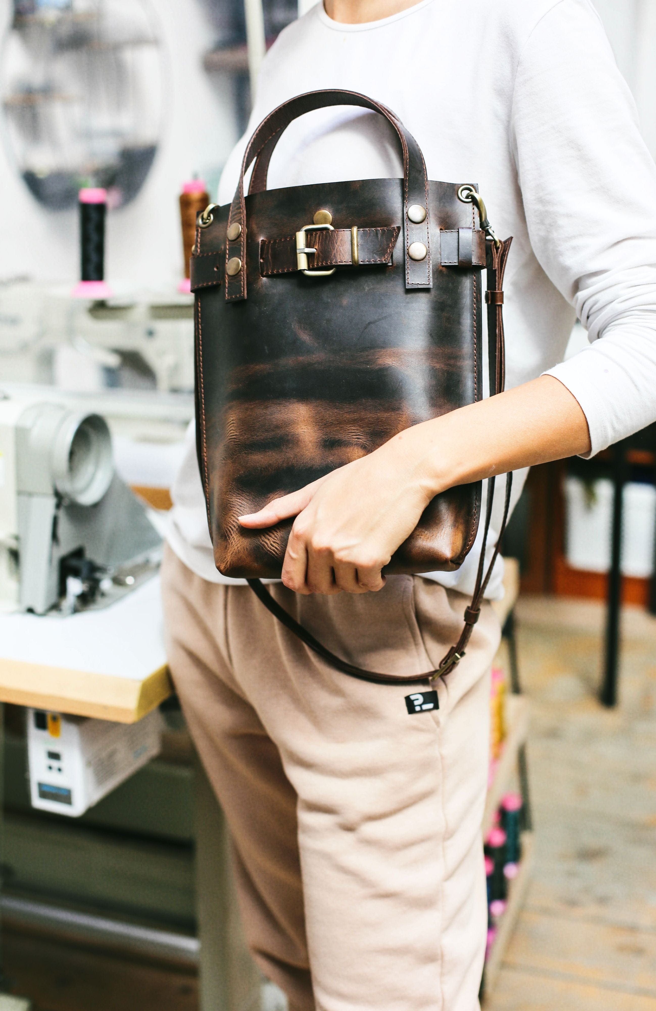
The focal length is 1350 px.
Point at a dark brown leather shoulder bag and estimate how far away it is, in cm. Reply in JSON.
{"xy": [341, 349], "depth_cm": 102.6}
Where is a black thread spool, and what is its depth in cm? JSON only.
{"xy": [92, 245], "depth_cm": 194.6}
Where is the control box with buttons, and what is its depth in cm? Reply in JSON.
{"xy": [84, 757], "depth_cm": 134.8}
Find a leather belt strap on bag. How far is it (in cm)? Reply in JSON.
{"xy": [482, 574], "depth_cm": 110.7}
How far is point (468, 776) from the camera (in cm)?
113.5
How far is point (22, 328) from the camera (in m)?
1.97
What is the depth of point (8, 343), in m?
1.99
